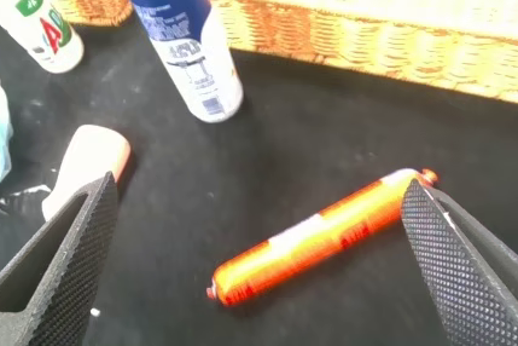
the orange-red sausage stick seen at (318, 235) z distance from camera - 11in.
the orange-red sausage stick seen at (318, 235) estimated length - 7in.
